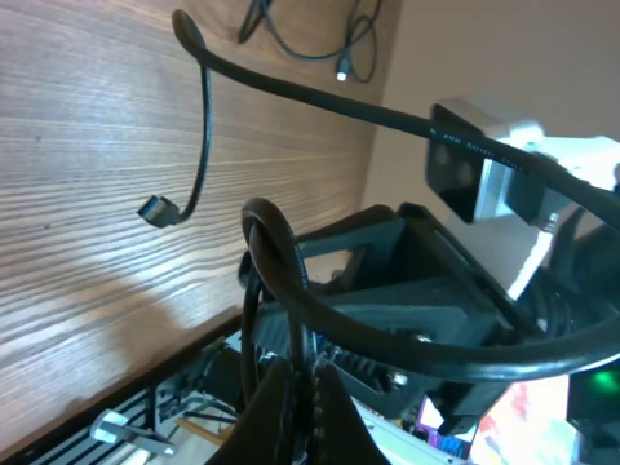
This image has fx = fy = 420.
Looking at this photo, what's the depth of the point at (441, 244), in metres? roughly 0.187m
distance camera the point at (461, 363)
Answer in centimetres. roughly 7.7cm
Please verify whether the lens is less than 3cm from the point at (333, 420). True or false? false
